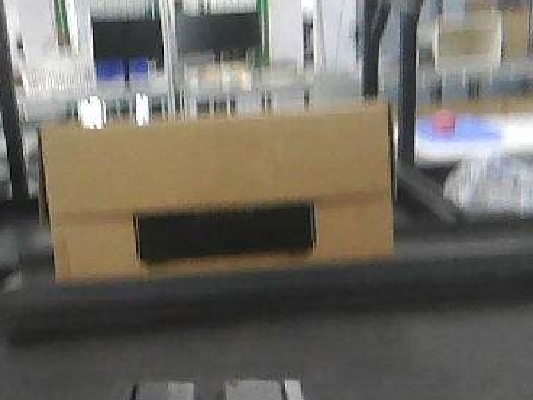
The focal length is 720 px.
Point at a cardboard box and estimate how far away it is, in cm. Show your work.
Position in the image: (309, 173)
Opposite edges: (49, 203), (391, 180)
Size in pixels = sqrt((391 - 49)**2 + (203 - 180)**2) = 343 px
Physical size ~ 44.7 cm
Depth = focal length * physical size / size in pixels = 720 * 44.7 / 343 = 93.8 cm
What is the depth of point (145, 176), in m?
0.920
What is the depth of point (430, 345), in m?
0.861
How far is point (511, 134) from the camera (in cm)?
227.6
